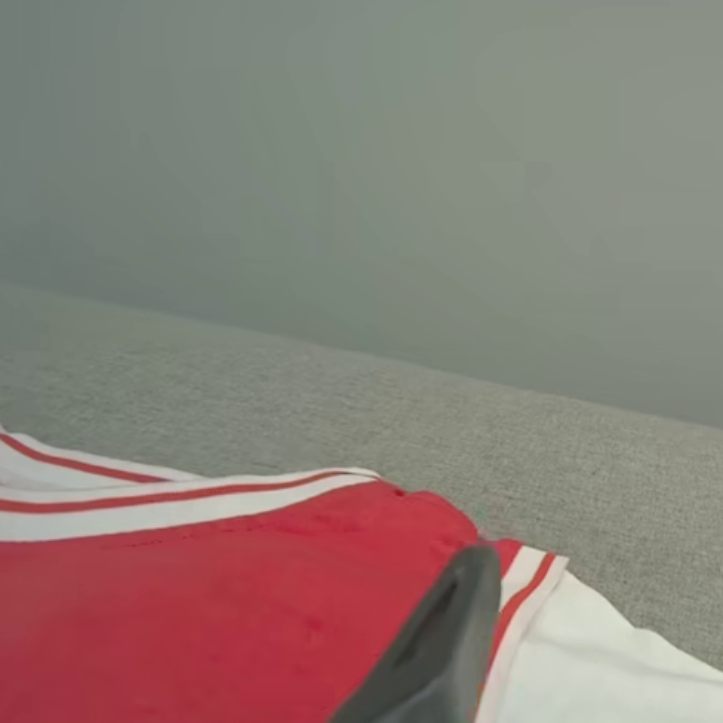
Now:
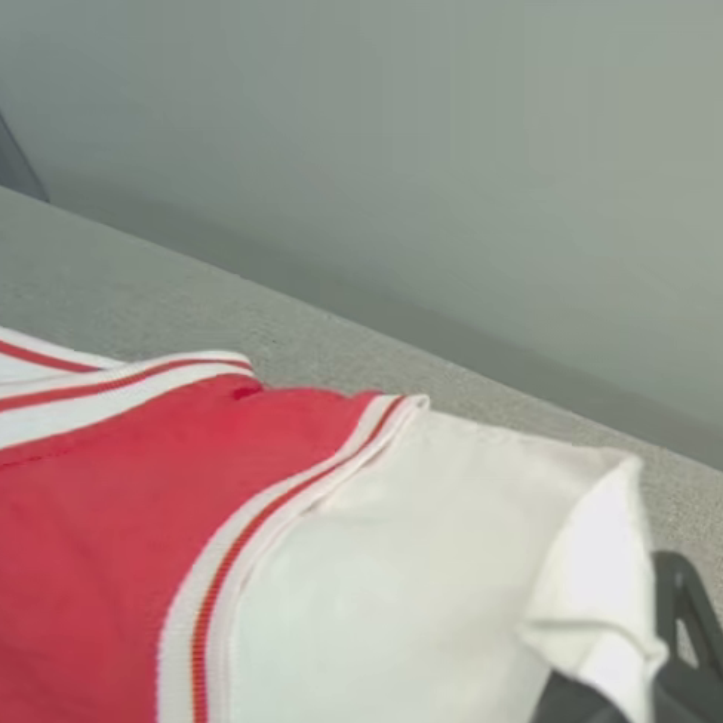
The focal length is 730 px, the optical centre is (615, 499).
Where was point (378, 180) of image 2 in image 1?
[332, 270]
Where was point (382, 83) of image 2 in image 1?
[334, 179]
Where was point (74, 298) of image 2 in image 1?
[79, 324]
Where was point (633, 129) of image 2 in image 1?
[556, 177]
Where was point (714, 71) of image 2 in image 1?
[616, 114]
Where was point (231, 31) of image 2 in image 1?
[194, 159]
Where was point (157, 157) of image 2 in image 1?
[117, 294]
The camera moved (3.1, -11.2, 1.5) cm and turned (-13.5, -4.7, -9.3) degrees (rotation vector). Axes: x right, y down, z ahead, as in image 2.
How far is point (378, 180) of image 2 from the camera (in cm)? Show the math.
Match in image 1: (332, 270)
Lens distortion: small
Without the rotation = (332, 270) rotated by (13.5, 4.7, 9.3) degrees = (429, 28)
Disparity in y = 28 - 180 = -152 px
Pixels from centre = 28 - 499 = -471 px
Depth = (focal length * move down - pixels from centre * move ahead) / disparity = (730 * (-11.2) - (-471) * 1.5) / (-152) = (-8176 - (-706.5)) / (-152) = -7469.5 / (-152) = 49.1 cm
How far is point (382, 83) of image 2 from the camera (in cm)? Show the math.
Match in image 1: (334, 179)
Lens distortion: small
Without the rotation = (334, 179) rotated by (13.5, 4.7, 9.3) degrees = (440, -86)
Disparity in y = -86 - 83 = -169 px
Pixels from centre = -86 - 499 = -585 px
Depth = (focal length * move down - pixels from centre * move ahead) / disparity = (730 * (-11.2) - (-585) * 1.5) / (-169) = (-8176 - (-877.5)) / (-169) = -7298.5 / (-169) = 43.2 cm
